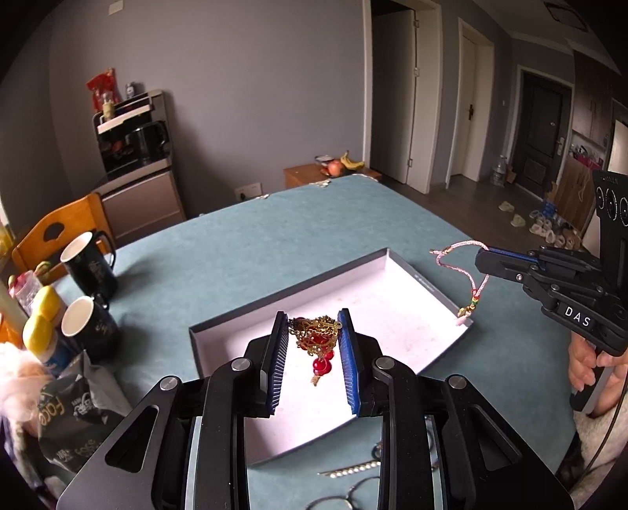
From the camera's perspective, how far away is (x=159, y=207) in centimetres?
89.1

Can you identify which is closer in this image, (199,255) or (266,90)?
(199,255)

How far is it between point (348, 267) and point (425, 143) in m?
2.34

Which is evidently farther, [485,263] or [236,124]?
[236,124]

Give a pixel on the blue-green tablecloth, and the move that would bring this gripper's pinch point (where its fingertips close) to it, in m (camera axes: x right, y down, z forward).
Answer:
(275, 232), offset (-0.074, -0.089, 0.330)

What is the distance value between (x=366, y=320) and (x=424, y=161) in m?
2.40

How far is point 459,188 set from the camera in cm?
242.8

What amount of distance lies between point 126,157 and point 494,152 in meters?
4.14

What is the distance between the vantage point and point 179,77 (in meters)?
0.84

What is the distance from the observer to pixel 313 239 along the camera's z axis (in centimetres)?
43.9

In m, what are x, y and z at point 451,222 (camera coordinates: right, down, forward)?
(1.210, -0.332, 1.855)

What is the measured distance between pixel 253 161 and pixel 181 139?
1.547 ft

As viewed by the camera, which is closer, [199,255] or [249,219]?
[199,255]

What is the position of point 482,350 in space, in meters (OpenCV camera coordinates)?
(0.220, 0.119, 0.244)

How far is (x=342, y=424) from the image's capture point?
169 millimetres

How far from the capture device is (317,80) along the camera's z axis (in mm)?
1203

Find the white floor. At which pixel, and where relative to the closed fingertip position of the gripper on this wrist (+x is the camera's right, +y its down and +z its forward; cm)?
(412, 314), offset (13.2, 3.8, 16.7)

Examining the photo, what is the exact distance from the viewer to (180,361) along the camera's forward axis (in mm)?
255

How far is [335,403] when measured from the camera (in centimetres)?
21.7
